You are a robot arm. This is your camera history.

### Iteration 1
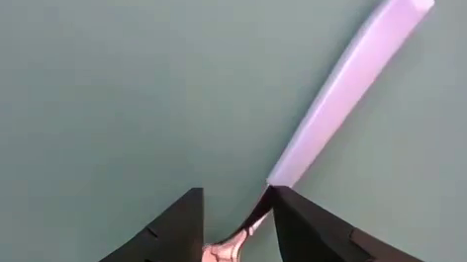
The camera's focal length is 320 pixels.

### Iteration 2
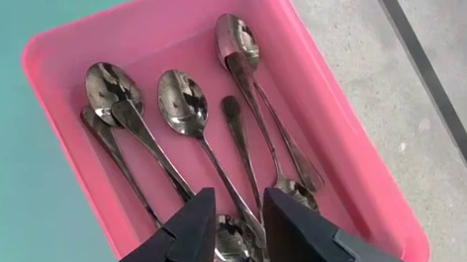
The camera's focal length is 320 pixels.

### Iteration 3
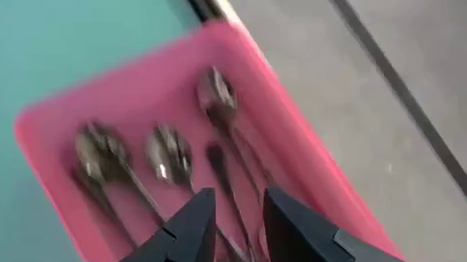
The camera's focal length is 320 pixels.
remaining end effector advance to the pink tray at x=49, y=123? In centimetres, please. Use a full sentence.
The approach-axis offset between the TCP and the pink tray at x=49, y=123 is 12.7cm.

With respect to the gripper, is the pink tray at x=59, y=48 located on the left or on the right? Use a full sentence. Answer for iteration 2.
Relative to the end effector, the pink tray at x=59, y=48 falls on the left.

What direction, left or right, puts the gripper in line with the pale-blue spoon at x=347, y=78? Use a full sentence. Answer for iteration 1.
Relative to my fingers, the pale-blue spoon at x=347, y=78 is on my right.

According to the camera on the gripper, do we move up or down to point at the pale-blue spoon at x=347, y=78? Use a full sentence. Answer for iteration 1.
In the camera picture, the vertical way to aim at the pale-blue spoon at x=347, y=78 is up.

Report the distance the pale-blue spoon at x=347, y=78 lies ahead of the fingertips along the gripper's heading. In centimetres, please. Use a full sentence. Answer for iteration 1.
Depth-wise, along the approach, the pale-blue spoon at x=347, y=78 lies in front of the fingers by 2.3cm.

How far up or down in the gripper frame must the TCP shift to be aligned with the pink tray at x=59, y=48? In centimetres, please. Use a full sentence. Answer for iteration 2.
The TCP, moving up or down in the tool frame to center on the pink tray at x=59, y=48, needs to go 4.6cm up.

